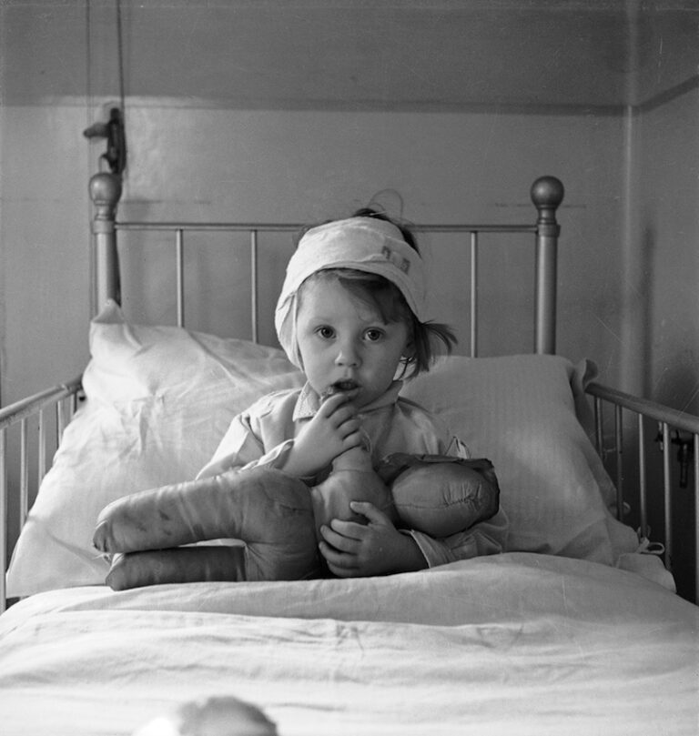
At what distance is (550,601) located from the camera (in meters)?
0.97

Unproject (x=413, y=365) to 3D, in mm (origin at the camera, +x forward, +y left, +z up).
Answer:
(1560, -104, 4)

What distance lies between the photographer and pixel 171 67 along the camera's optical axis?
6.22 feet

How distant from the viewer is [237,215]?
6.31ft

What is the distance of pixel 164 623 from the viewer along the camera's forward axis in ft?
2.89

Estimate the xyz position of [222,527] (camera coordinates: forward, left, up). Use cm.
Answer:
(96, 13, -16)

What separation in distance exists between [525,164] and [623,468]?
2.10 feet

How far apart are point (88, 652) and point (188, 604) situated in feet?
0.47

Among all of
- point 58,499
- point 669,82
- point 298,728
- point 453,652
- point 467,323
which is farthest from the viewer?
point 467,323

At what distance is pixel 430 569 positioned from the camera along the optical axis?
104 cm

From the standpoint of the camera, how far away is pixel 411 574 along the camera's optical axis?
3.21ft

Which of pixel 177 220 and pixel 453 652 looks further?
pixel 177 220

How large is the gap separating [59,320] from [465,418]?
2.90 ft

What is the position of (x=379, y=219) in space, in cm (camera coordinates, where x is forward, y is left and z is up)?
(130, -4, 20)

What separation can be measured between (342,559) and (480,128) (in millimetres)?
1147

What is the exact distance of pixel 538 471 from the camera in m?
1.37

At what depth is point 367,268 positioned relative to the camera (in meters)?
1.19

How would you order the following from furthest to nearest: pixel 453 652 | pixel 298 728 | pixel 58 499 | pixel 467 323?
1. pixel 467 323
2. pixel 58 499
3. pixel 453 652
4. pixel 298 728

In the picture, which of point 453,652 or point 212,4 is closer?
point 453,652

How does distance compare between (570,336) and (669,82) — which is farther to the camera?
(570,336)

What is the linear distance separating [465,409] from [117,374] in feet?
1.87

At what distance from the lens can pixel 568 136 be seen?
192 cm

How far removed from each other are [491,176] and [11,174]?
37.5 inches
